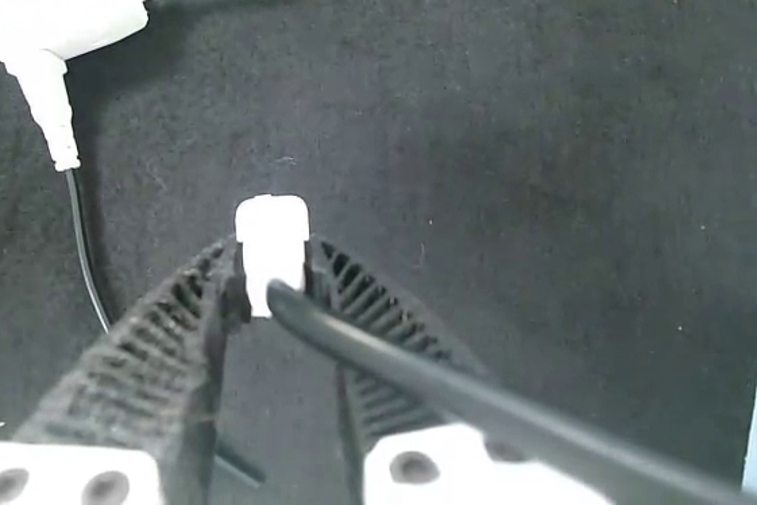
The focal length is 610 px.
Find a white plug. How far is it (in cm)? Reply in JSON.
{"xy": [273, 226], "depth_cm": 12.7}
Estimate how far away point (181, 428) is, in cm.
8.2
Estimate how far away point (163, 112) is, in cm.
21.6
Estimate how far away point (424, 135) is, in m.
0.224
